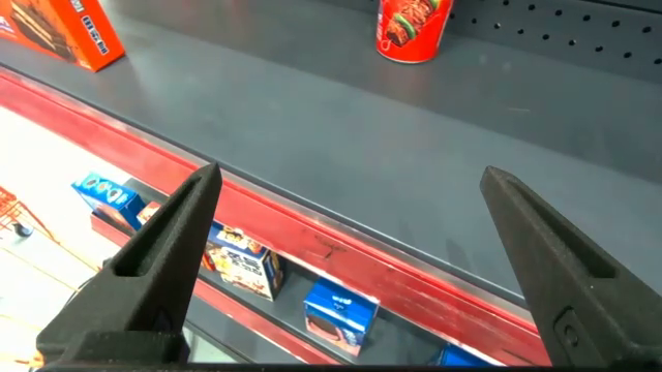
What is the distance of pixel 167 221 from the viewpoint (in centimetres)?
9.4

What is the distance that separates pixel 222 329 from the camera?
83.1 centimetres

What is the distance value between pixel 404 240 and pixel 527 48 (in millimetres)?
312

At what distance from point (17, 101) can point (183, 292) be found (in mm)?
418

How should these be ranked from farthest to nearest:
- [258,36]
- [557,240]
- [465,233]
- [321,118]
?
[258,36] > [321,118] > [465,233] > [557,240]

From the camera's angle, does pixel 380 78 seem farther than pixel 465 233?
Yes

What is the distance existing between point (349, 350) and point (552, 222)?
0.52 m

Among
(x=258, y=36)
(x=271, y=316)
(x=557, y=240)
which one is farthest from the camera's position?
(x=271, y=316)

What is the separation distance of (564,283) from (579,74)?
418 mm

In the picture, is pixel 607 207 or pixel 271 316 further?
pixel 271 316

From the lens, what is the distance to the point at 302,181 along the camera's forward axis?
0.28 metres

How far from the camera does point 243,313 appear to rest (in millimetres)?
620

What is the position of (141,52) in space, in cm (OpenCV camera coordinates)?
(-21.7, -15.6, 38.7)

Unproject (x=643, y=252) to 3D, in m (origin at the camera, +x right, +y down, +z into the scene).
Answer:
(0.244, 0.051, 0.258)

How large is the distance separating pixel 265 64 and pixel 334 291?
0.33m

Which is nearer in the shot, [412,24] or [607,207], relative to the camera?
[607,207]

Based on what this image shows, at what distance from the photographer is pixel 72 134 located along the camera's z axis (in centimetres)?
34.7

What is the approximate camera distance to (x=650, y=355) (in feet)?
0.20

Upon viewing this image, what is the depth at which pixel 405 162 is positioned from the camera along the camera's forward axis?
29.7 centimetres

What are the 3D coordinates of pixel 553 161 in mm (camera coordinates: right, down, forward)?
(209, -23, 310)

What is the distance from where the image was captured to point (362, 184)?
0.916 feet

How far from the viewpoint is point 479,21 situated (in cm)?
39.8

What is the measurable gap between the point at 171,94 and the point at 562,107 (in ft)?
1.34
